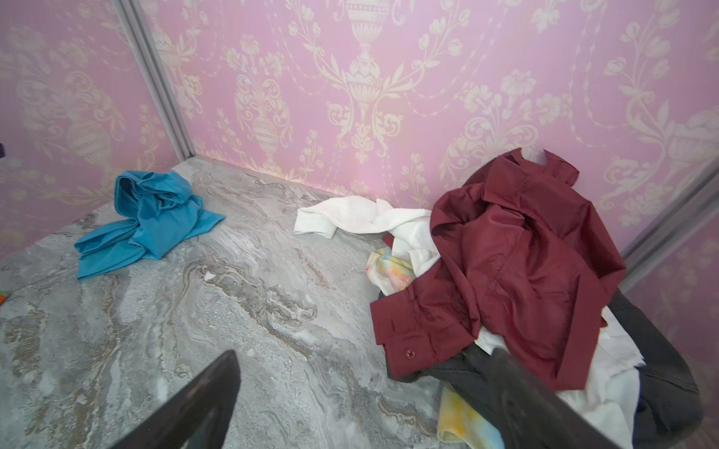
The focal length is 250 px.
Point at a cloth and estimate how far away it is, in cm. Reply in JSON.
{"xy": [155, 200], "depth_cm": 52.0}
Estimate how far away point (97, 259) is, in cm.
46.8
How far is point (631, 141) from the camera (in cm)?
41.9
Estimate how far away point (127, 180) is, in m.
0.50
